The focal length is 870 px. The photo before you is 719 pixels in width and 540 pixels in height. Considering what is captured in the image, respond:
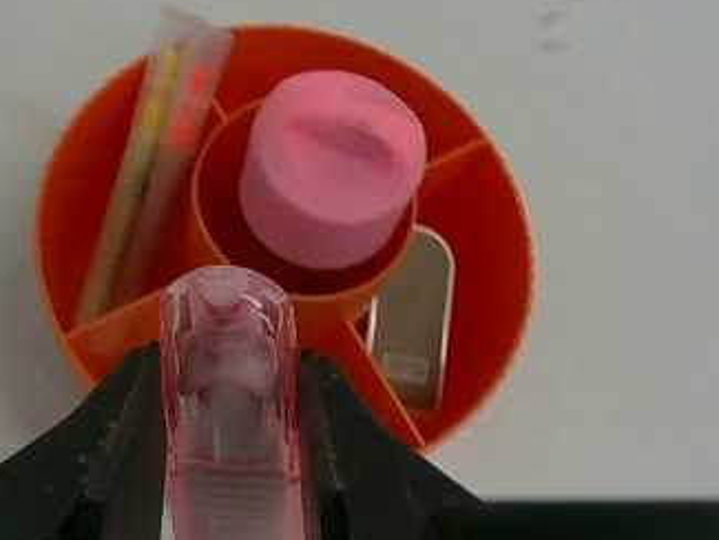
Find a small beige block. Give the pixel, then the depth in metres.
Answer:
(414,317), 0.290 metres

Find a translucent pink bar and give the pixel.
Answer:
(233, 468)

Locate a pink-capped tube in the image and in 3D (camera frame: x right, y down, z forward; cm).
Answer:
(328,171), at (-0.8, -2.4, 20.8)

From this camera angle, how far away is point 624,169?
1.367 ft

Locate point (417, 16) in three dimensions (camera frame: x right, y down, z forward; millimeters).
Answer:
(27, -123, 425)

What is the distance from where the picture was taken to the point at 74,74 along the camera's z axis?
0.367m

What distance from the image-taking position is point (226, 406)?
143mm

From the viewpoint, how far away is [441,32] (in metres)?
0.424

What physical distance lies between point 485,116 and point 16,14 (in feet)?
0.715

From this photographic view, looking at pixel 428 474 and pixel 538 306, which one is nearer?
pixel 428 474

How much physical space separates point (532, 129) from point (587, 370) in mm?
117

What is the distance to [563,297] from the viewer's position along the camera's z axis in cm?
38.1

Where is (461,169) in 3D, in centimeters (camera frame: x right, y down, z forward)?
(3.3, -3.4, 29.6)

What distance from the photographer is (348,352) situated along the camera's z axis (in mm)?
247

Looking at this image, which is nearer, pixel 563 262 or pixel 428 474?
pixel 428 474

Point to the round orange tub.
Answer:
[505,229]

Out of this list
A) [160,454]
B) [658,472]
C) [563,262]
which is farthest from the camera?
[563,262]

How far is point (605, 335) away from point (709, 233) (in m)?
0.080

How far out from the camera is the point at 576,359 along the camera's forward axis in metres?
0.370

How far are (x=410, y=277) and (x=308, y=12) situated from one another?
0.177 meters

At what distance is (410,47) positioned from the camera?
416mm
